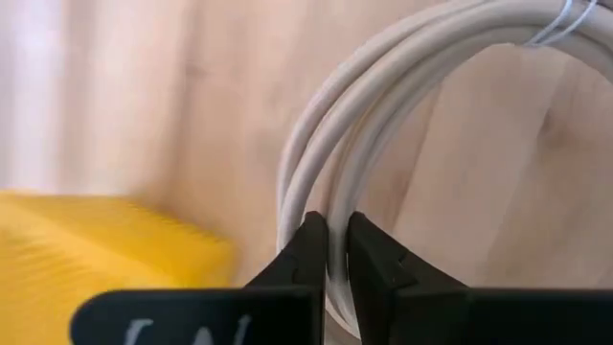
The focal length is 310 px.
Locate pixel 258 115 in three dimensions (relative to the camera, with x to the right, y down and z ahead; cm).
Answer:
(-2.8, -3.3, 17.0)

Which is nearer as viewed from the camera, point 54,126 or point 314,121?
point 314,121

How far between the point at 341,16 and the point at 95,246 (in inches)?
5.89

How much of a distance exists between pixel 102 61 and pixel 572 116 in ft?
0.831

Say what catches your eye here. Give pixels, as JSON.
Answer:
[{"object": "white cable", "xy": [402, 114]}]

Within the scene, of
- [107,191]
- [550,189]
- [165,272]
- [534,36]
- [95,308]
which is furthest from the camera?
[107,191]

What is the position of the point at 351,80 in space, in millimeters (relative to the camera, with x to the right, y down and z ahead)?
(12, -26, 84)

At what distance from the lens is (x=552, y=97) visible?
0.135m

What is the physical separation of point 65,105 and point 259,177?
143 mm

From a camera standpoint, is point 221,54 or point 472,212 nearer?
point 472,212

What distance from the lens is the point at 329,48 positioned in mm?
156

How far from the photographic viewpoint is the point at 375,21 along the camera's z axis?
0.148 metres

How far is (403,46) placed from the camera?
79mm

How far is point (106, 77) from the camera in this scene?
19.1 cm

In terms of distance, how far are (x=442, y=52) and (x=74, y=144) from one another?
22.9cm

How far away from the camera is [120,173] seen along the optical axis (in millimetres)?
199

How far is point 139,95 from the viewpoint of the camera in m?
0.187

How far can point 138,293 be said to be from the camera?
3.6cm
